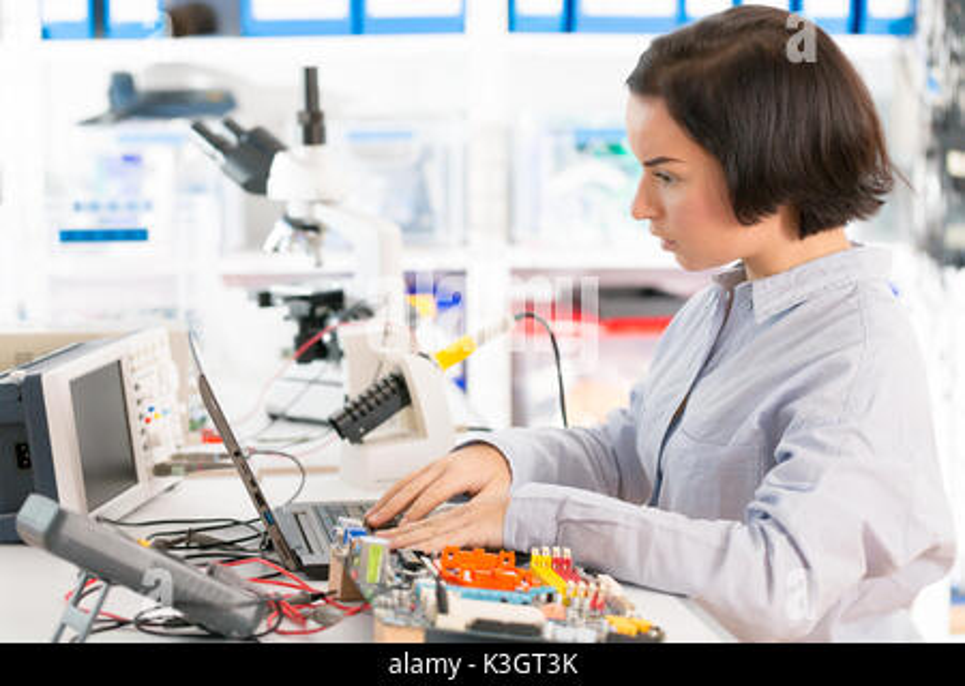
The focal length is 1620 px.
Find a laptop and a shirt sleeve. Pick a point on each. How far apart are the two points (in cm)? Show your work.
Laptop: pixel (290, 519), depth ~ 140.0 cm
Shirt sleeve: pixel (788, 526), depth ~ 115.6 cm
Offset in the image plane ~ 38.4 cm
Depth offset = 140.0 - 115.6 = 24.4 cm
Distance = sqrt(offset in the image plane**2 + depth offset**2) = sqrt(38.4**2 + 24.4**2) = 45.5 cm
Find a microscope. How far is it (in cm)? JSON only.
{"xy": [354, 311], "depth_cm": 179.7}
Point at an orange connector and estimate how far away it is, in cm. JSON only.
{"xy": [483, 569], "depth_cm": 118.0}
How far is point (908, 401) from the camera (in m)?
1.20
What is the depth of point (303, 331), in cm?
184.4
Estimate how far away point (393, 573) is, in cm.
117.2
